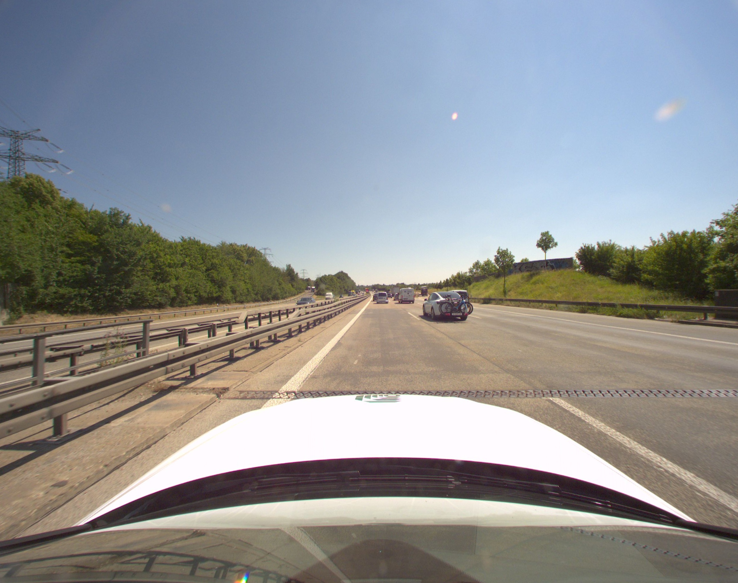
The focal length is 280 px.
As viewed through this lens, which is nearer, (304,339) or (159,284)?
(304,339)

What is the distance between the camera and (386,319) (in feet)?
52.9

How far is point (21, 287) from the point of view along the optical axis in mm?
21768

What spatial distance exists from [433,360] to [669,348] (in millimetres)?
6204

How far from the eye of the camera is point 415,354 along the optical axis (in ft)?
22.0

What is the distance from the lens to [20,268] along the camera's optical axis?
68.1ft

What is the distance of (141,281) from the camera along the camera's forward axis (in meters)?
32.2

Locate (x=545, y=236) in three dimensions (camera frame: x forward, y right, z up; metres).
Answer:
(40.76, 25.30, 7.84)

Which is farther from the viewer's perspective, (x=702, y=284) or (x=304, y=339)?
(x=702, y=284)

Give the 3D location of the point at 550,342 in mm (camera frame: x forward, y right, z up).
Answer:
(8044, 5134, -1498)

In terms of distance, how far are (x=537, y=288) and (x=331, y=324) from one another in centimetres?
2843

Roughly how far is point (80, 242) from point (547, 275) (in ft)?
173

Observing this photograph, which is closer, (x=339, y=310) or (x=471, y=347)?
(x=471, y=347)

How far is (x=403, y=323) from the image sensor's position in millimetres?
13667

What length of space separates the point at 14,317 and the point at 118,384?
30442 mm

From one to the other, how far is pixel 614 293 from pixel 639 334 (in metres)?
20.2

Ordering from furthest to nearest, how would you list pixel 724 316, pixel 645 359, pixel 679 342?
pixel 724 316, pixel 679 342, pixel 645 359

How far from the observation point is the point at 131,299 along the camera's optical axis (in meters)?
31.3

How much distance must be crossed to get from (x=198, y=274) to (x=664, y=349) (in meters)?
51.6

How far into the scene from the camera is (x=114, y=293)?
28.6 meters

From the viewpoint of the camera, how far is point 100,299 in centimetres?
2757

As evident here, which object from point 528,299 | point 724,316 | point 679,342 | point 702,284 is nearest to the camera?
point 679,342

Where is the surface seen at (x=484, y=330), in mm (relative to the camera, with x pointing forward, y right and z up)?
(10724, 4272, -1570)
